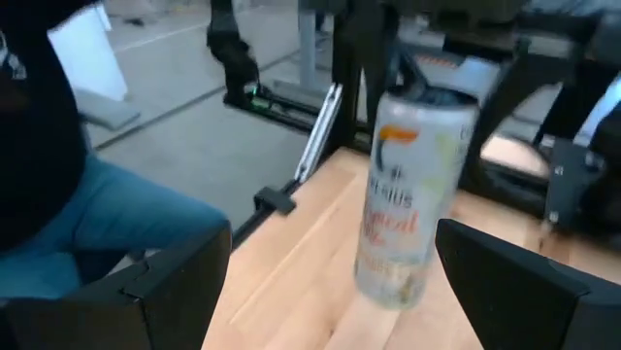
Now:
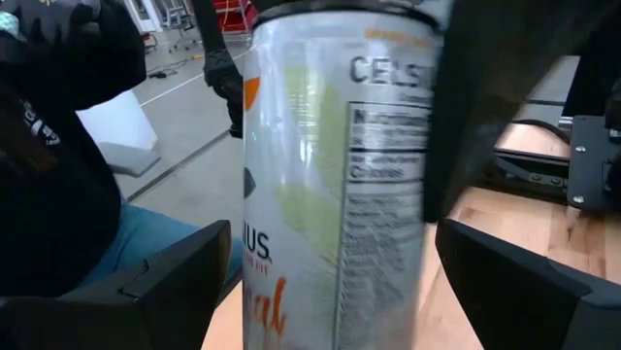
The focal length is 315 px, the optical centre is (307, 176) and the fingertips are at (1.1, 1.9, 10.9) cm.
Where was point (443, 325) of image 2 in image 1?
[425, 318]
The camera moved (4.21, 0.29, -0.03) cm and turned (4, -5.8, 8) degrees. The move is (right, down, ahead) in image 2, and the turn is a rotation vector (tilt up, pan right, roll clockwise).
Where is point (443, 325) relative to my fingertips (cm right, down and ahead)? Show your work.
In image 1: (425, 318)
Lens distortion: small
Corrected for the turn = (425, 318) rotated by (-4, 5.8, -8) degrees = (490, 331)
Shift in x = 490 - 443 = 47 px
Pixels from centre = 490 - 307 = 183 px
Depth = (focal length * move right - pixels from centre * move ahead) / shift = (315 * 4.21 - 183 * (-0.03)) / 47 = (1326.15 - (-5.49)) / 47 = 1331.64 / 47 = 28.3 cm
Right of the camera: about 12.4 cm
Down from the camera: about 13.5 cm
Offset = (right, down, depth) - fingertips = (12.4, 13.5, 28.3) - (1.1, 1.9, 10.9) = (11.3, 11.6, 17.4) cm
Would the fingertips close on that exact spot? no
